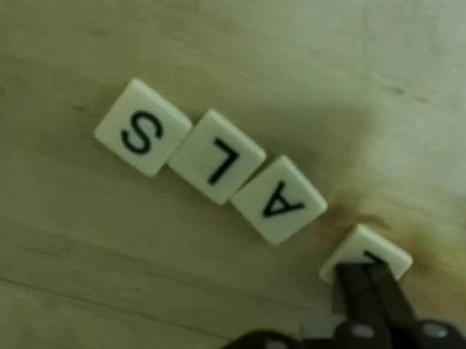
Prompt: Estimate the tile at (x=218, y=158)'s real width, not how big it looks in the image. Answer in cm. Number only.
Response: 2

